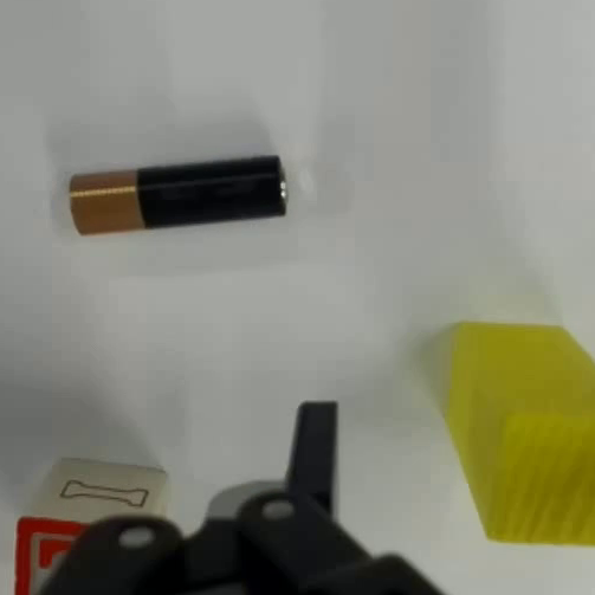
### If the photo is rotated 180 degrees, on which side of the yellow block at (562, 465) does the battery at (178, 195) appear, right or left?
right

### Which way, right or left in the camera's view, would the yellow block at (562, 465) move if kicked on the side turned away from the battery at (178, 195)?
left

